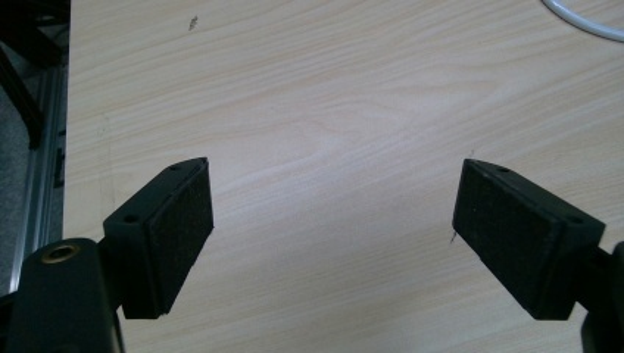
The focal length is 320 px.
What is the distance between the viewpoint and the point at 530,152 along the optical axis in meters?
0.188

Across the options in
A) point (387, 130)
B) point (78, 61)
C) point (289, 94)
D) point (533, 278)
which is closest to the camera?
point (533, 278)

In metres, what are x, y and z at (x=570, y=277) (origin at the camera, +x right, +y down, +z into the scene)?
(0.060, 0.023, 0.073)

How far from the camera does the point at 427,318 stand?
0.164 metres

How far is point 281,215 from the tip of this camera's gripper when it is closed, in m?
0.090

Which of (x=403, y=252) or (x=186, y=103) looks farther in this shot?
(x=186, y=103)

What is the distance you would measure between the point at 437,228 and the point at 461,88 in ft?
0.315

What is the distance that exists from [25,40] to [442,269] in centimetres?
144.2

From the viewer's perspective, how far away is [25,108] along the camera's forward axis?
3.227 feet

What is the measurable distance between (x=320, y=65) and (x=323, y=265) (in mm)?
140

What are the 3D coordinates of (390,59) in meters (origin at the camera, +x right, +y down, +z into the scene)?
(0.055, -0.083, 0.225)

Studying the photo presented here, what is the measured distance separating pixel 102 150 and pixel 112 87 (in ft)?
0.183

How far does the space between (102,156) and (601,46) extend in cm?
34.7

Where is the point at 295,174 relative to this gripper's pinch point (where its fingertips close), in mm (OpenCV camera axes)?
(-21, -4, 91)

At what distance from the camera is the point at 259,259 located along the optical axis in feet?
0.612

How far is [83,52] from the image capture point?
0.268 m

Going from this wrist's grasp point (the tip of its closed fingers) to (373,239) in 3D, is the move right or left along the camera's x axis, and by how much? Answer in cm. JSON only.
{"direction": "right", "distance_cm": 2.5}

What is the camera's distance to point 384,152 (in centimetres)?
20.0

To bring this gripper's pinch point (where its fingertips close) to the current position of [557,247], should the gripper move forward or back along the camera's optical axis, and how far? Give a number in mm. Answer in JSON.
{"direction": "back", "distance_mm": 40}

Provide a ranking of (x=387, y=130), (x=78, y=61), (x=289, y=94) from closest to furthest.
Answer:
(x=387, y=130) < (x=289, y=94) < (x=78, y=61)

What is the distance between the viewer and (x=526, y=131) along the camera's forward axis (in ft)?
0.633

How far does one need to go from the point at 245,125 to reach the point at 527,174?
178 millimetres

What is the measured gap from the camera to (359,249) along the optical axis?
181 millimetres

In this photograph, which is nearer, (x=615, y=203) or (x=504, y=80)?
(x=615, y=203)

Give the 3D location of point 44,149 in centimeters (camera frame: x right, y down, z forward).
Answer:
(-84.5, -8.7, 100.1)

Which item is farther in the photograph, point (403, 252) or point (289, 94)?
point (289, 94)

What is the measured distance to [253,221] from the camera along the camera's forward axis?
196 mm
